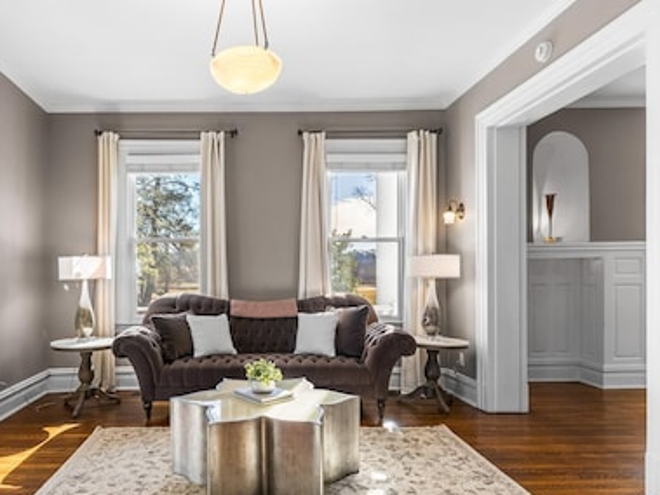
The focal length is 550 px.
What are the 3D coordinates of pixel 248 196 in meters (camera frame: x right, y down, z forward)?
(-0.86, -0.53, 5.64)

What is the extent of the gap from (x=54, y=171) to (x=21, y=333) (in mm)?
1734

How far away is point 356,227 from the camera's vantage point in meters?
5.95

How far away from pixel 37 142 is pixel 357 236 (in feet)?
11.1

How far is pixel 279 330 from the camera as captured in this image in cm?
508

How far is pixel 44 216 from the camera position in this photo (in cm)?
529

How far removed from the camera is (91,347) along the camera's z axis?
4454 mm

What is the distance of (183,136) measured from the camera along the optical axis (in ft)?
18.3

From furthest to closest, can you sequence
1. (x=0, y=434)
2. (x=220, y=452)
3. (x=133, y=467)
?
(x=0, y=434) → (x=133, y=467) → (x=220, y=452)

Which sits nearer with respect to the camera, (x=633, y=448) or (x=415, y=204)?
(x=633, y=448)

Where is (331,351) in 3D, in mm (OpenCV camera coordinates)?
(0, 909, 4812)

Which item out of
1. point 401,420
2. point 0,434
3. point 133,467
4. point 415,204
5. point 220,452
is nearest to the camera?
point 220,452

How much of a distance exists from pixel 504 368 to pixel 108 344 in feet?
11.2

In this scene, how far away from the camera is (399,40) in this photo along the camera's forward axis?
444cm

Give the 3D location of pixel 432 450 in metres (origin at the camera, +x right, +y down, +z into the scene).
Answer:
(0.66, 1.35, 3.73)

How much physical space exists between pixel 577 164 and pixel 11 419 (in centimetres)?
612

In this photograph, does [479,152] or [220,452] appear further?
[479,152]

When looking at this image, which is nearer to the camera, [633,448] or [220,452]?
[220,452]

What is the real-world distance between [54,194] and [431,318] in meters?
3.94

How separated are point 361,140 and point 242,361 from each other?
2.69 meters

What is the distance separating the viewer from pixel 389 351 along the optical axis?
14.6 ft

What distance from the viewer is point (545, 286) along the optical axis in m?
6.32

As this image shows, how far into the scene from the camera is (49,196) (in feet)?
17.5
